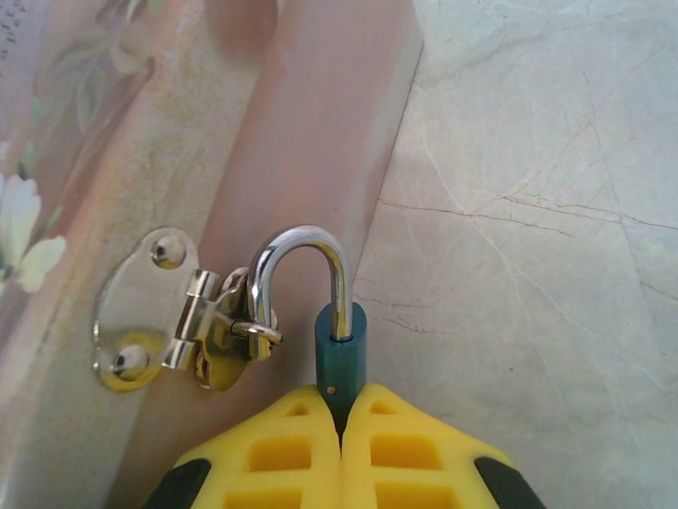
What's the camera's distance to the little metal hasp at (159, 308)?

approx. 2.3 inches

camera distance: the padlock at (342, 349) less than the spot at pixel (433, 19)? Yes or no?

yes

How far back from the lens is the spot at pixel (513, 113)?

approx. 4.9 inches

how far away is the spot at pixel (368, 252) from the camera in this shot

approx. 5.1 inches

